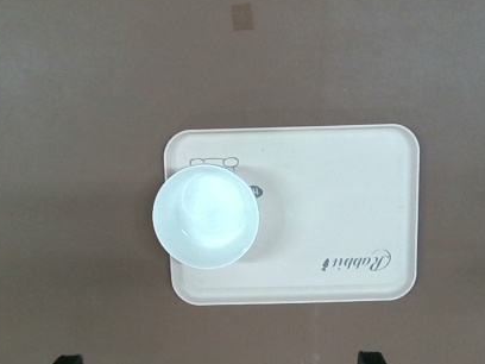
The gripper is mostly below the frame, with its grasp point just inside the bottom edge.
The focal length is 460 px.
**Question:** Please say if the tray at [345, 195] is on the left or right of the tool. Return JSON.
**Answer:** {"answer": "right"}

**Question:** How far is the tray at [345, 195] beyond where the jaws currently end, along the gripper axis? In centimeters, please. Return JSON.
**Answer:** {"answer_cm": 40.5}

